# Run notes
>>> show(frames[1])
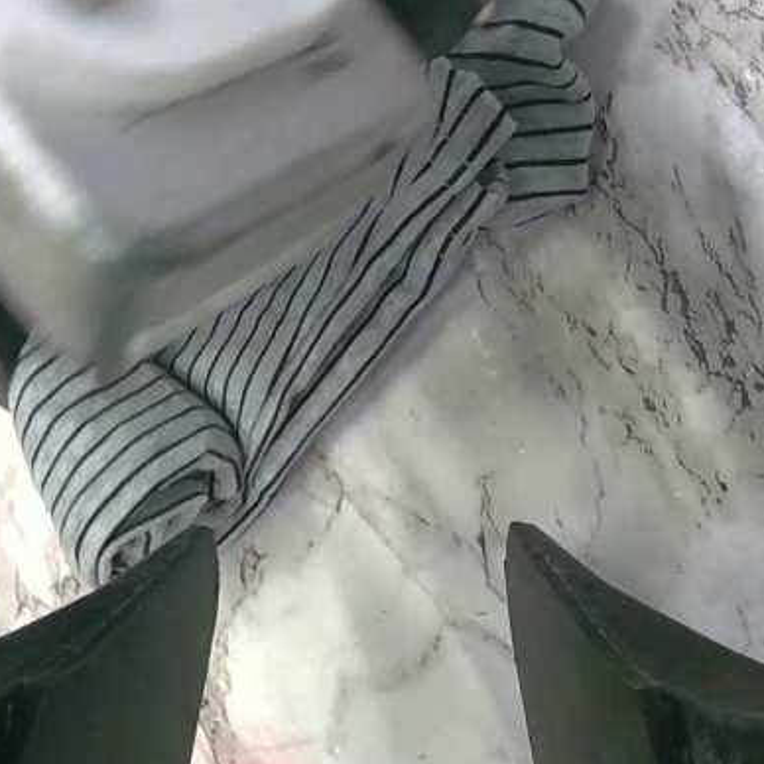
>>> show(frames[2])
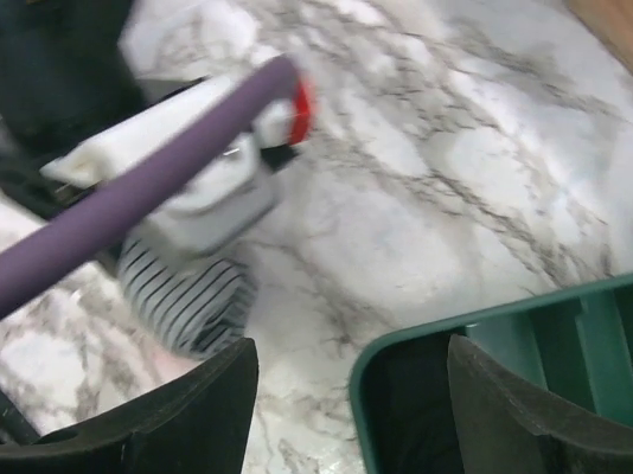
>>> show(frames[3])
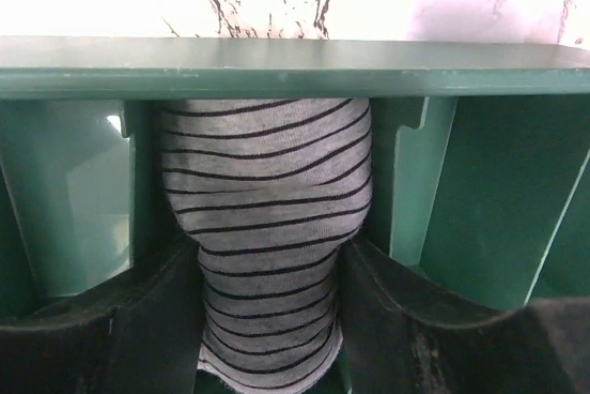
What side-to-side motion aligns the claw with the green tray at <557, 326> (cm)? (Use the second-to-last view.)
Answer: 11.7 cm to the right or so.
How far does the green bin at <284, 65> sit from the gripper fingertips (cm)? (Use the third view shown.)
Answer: The fingertips are 8.0 cm from the green bin at <284, 65>.
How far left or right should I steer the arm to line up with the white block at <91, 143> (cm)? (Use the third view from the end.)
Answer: It's 1.7 cm to the left.
